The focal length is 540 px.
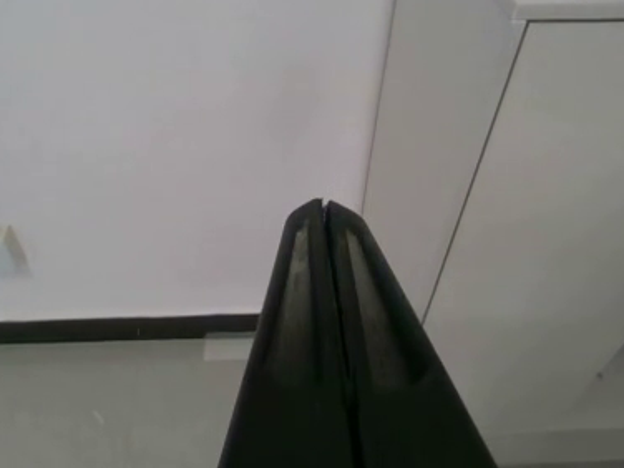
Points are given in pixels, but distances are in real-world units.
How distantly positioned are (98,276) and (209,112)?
36.8 centimetres

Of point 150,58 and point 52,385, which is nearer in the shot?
point 150,58

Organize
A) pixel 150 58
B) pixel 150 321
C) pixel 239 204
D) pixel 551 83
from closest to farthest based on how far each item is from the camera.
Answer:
pixel 551 83, pixel 150 58, pixel 239 204, pixel 150 321

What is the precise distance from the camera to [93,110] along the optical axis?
25.38 inches

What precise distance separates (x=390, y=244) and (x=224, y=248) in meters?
0.312

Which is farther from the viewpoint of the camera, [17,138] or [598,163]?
[17,138]

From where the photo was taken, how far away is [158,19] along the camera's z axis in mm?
576

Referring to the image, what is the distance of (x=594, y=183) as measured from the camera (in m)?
0.404

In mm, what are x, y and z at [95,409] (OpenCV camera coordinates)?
(-366, 295, 899)

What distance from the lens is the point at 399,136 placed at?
1.879ft

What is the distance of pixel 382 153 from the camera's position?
0.648m

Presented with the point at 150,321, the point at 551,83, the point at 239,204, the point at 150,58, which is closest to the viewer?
the point at 551,83

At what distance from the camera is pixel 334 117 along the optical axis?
67.9 centimetres

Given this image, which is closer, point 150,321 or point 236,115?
point 236,115

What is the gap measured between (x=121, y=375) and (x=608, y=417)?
2.544 feet

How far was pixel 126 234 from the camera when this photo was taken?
79.7 centimetres

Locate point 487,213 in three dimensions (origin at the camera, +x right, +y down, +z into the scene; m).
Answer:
(0.128, -0.016, 0.412)

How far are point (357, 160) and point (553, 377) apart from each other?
355 mm

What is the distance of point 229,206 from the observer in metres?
0.775

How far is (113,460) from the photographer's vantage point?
850 mm

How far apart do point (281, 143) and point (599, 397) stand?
60.3 centimetres

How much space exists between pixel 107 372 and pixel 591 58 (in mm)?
877

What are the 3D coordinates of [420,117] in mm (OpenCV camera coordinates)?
(97, -106, 500)
